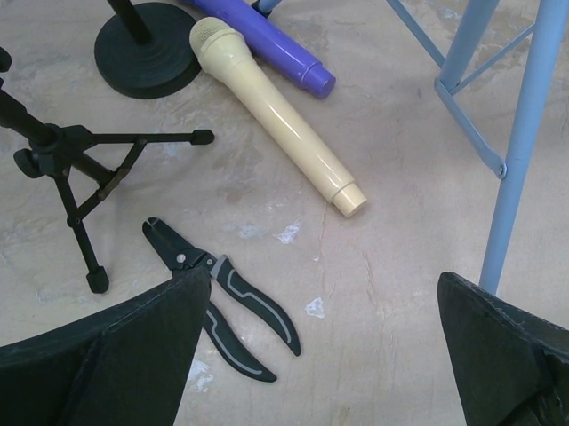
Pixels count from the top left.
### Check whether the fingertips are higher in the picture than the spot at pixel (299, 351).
yes

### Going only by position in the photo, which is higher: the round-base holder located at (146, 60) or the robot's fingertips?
the round-base holder located at (146, 60)

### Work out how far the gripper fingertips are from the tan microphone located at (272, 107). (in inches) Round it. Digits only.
9

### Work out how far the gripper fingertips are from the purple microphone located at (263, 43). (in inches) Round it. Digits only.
12

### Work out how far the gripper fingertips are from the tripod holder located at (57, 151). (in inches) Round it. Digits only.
9

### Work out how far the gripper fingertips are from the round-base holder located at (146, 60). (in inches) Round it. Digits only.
14

